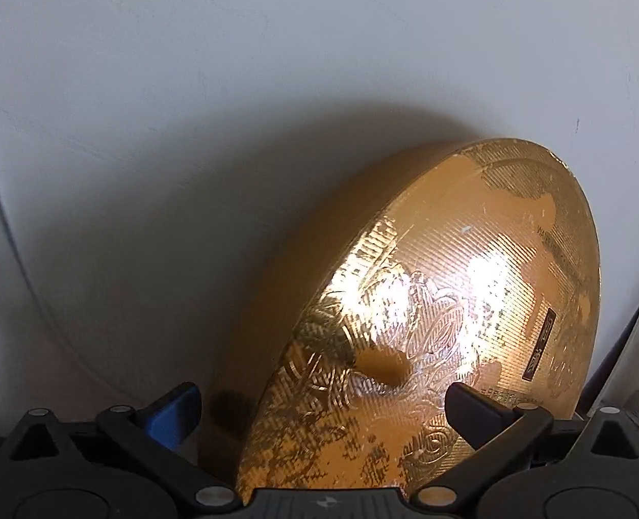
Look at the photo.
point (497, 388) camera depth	20.0 cm
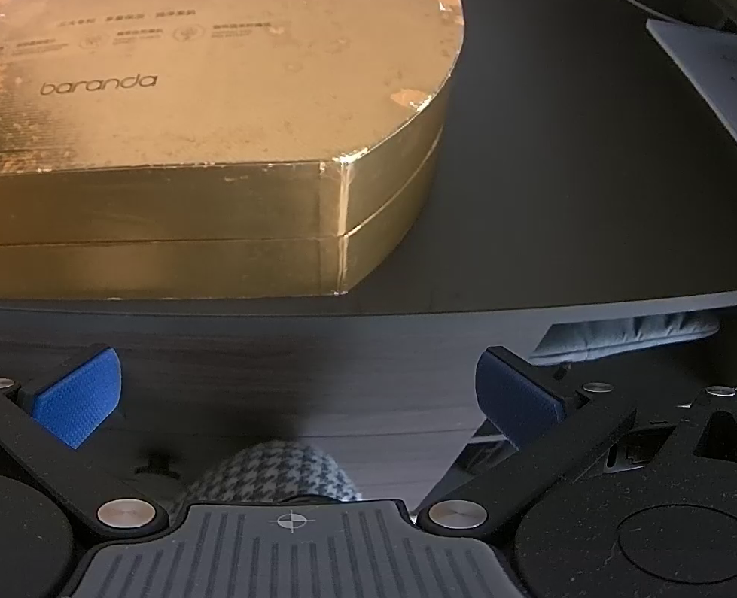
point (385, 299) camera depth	27.9 cm
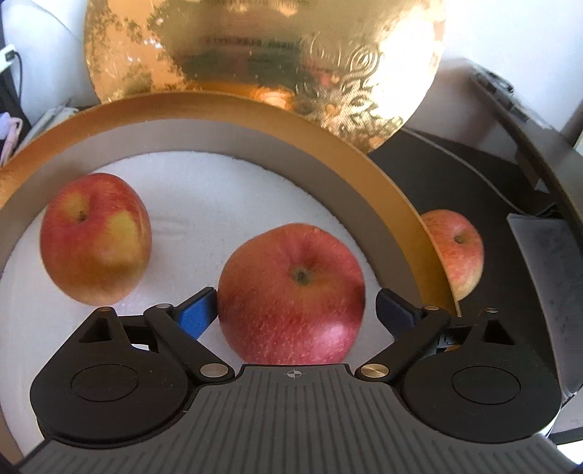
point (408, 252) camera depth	17.4 cm
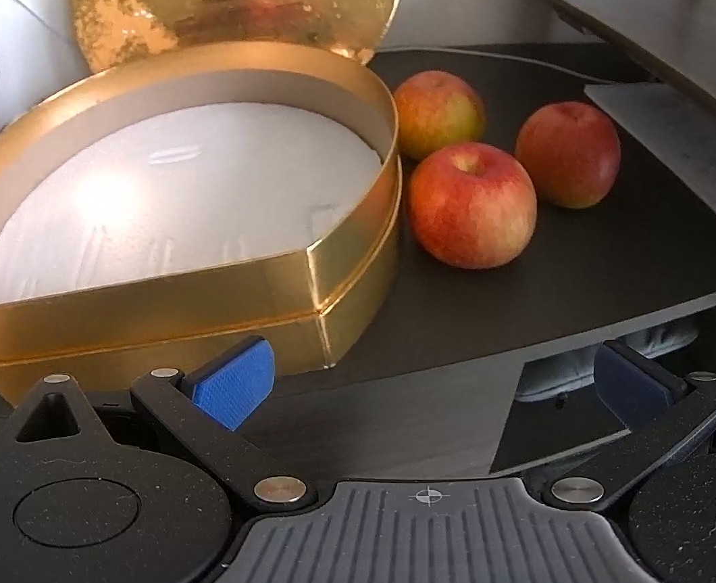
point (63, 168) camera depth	43.6 cm
